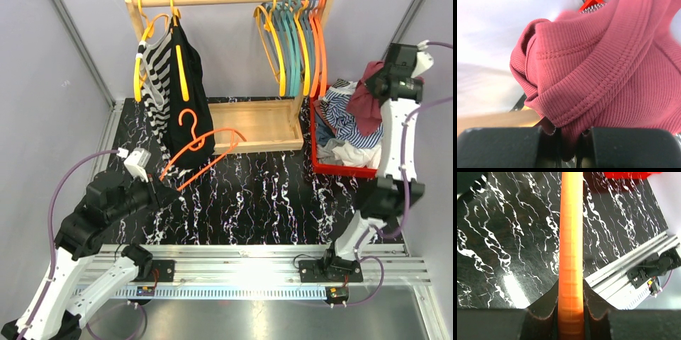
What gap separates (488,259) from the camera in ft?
1.242

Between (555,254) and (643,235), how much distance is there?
1.314 feet

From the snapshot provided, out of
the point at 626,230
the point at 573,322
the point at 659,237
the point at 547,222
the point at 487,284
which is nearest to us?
the point at 573,322

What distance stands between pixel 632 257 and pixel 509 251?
0.425 metres

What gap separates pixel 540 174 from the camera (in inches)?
19.22

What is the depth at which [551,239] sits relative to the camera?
0.463 metres

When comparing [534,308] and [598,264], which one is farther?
[598,264]

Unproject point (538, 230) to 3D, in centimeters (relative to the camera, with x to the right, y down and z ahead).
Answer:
(-8.1, -6.7, 45.0)

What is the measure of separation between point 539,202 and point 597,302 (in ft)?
1.413

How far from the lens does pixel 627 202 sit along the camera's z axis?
2.160ft

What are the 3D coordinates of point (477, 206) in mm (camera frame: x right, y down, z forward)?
(-210, -113, 390)

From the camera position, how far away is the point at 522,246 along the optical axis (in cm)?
42.1

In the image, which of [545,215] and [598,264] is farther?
[598,264]

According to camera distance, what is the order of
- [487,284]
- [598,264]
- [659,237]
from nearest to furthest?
1. [487,284]
2. [598,264]
3. [659,237]

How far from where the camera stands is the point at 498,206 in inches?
16.27

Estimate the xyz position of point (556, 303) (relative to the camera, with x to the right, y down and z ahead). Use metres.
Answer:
(-0.007, 0.025, 0.086)

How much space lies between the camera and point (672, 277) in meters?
0.699

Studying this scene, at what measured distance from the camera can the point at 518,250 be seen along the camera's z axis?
41.5cm

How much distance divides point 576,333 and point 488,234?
0.375 metres

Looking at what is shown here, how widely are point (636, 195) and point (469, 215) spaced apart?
2.030 feet

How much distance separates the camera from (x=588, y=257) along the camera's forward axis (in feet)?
1.674

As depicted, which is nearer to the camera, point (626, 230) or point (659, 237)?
point (626, 230)

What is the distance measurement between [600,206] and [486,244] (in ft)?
1.264
